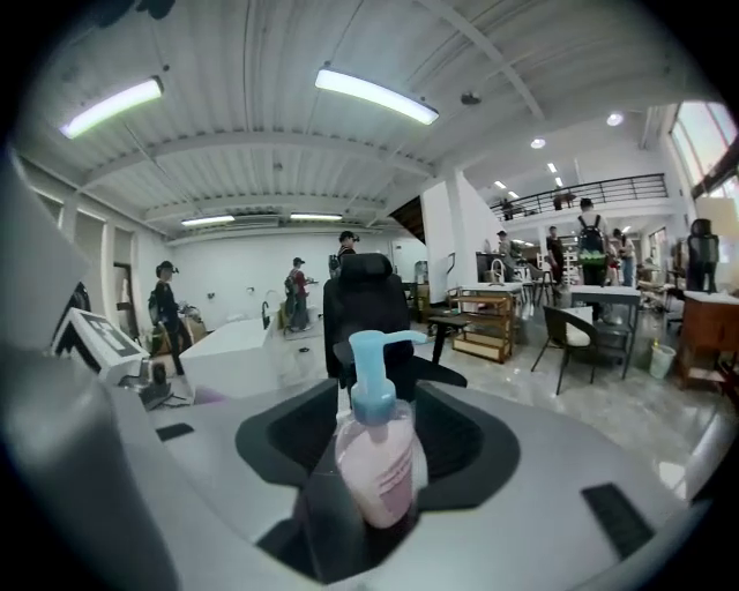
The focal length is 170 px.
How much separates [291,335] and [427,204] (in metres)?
3.911

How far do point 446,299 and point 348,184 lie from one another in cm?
306.4

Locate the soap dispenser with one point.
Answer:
(379, 455)

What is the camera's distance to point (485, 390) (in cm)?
121.0

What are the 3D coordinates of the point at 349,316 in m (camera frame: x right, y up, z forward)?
(-0.134, -0.111, 0.958)

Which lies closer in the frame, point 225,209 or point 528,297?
point 528,297

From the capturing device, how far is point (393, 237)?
543.1 cm

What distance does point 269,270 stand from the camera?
4.278 metres

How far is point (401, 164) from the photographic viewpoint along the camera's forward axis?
7.629 ft

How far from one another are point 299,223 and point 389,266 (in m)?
4.303

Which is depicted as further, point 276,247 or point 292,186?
point 276,247

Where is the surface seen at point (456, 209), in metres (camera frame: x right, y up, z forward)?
(1.280, 1.347, 2.375)

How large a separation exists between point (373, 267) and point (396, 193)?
3.260 meters

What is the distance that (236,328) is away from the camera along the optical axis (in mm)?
1779

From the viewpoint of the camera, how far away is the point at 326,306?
0.956 meters

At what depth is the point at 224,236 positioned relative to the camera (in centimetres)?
355.2

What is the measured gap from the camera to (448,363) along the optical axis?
5.859 ft

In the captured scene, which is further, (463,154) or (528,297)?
(528,297)
